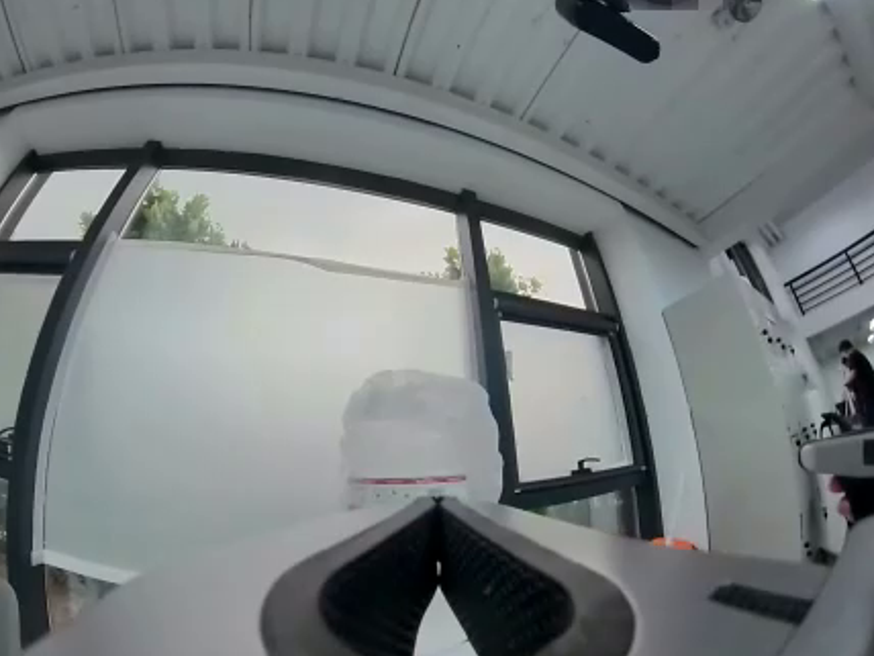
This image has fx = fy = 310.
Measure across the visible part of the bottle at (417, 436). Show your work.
Physical size ≈ 25.1 cm
Edge pixels: (342, 440), (497, 433)
Size in pixels = √((497 − 342)² + (440 − 433)²) = 155 px
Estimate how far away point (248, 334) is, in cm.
98.4
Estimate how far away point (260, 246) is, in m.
1.133
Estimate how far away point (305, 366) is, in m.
1.015
